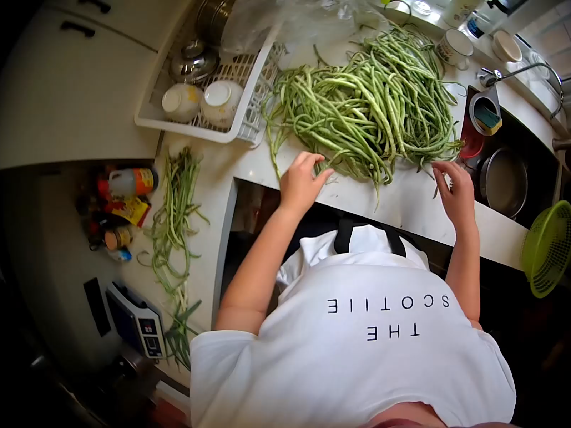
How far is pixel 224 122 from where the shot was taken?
1.532 feet

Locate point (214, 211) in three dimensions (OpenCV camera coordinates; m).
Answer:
(-0.205, -0.006, 0.609)

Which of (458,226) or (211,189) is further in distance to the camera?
(211,189)

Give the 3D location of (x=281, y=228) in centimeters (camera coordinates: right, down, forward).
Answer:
(-0.8, 2.7, 39.9)

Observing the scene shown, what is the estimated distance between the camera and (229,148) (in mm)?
562

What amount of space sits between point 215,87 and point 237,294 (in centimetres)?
42.1

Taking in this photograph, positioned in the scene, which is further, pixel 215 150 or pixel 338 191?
pixel 215 150

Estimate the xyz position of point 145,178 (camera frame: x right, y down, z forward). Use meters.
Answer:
(-0.436, -0.107, 0.569)

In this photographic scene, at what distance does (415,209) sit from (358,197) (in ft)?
0.505

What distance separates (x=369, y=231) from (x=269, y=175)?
0.284 meters

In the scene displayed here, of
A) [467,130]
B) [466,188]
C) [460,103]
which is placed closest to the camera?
[466,188]

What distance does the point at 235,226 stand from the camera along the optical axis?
1.067 m

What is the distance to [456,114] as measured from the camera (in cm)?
40.4

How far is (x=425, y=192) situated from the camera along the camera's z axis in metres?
0.472

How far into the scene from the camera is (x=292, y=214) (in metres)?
0.401

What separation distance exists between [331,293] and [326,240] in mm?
225

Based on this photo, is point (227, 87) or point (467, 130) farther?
point (467, 130)

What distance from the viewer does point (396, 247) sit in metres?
0.389

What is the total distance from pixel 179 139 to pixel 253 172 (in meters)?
0.277

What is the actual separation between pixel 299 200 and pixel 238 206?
2.256ft

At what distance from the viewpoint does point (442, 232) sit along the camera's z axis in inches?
18.79

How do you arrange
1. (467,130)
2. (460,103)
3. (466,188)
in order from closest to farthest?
(466,188) < (460,103) < (467,130)

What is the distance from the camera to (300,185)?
401 mm
